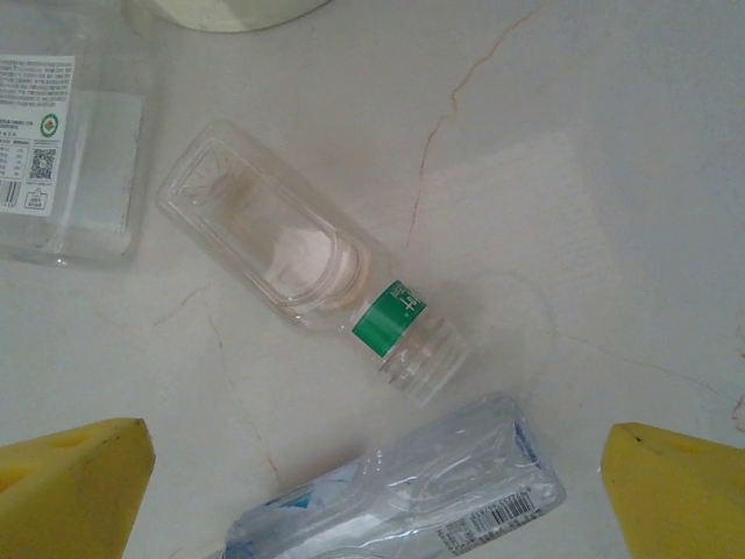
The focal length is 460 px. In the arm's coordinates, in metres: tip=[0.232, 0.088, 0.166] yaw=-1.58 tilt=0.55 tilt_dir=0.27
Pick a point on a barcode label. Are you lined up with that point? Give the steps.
Barcode label: pixel (488, 523)
Where the gripper would land: (417, 371)
Error right in the image ≈ 0.030 m
Error up in the image ≈ -0.061 m
Image right, in the arm's axes = (cos(yaw), sin(yaw)) = (cos(-1.58), sin(-1.58)) = (-0.009, -1.000)
Image up, in the arm's axes = (-sin(yaw), cos(yaw)) = (1.000, -0.009)
Move = error right × image right + error up × image up = 0.030 × (-0.009, -1.000) + (-0.061) × (1.000, -0.009) = (-0.061, -0.029) m
New position = tip + move = (0.232, 0.088) + (-0.061, -0.029) = (0.171, 0.059) m
Distance to move = √((-0.061)² + (-0.029)²) = 0.068 m
Lined up (within 0.02 m)? 0.068 ≥ 0.02, so no
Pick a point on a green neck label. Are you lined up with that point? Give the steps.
Green neck label: pixel (390, 318)
Where the gripper would land: (417, 371)
Error right in the image ≈ -0.011 m
Error up in the image ≈ 0.023 m
Image right, in the arm's axes = (cos(yaw), sin(yaw)) = (cos(-1.58), sin(-1.58)) = (-0.009, -1.000)
Image up, in the arm's axes = (-sin(yaw), cos(yaw)) = (1.000, -0.009)
Move = error right × image right + error up × image up = -0.011 × (-0.009, -1.000) + 0.023 × (1.000, -0.009) = (0.023, 0.011) m
New position = tip + move = (0.232, 0.088) + (0.023, 0.011) = (0.255, 0.099) m
Distance to move = √(0.023² + 0.011²) = 0.025 m
Lined up (within 0.02 m)? 0.025 ≥ 0.02, so no
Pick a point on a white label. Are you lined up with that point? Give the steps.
White label: pixel (35, 134)
Where the gripper would land: (417, 371)
Error right in the image ≈ -0.197 m
Error up in the image ≈ 0.117 m
Image right, in the arm's axes = (cos(yaw), sin(yaw)) = (cos(-1.58), sin(-1.58)) = (-0.009, -1.000)
Image up, in the arm's axes = (-sin(yaw), cos(yaw)) = (1.000, -0.009)
Move = error right × image right + error up × image up = -0.197 × (-0.009, -1.000) + 0.117 × (1.000, -0.009) = (0.119, 0.196) m
New position = tip + move = (0.232, 0.088) + (0.119, 0.196) = (0.351, 0.284) m
Distance to move = √(0.119² + 0.196²) = 0.229 m
Lined up (within 0.02 m)? 0.229 ≥ 0.02, so no
